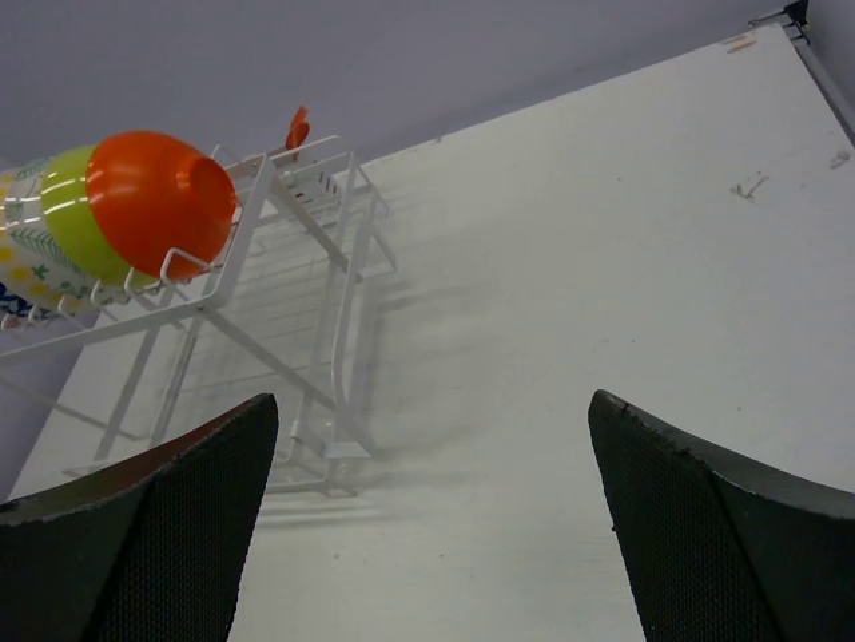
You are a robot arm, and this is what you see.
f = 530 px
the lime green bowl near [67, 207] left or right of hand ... left
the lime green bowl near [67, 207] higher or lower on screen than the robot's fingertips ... higher
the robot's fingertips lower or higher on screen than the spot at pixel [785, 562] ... higher
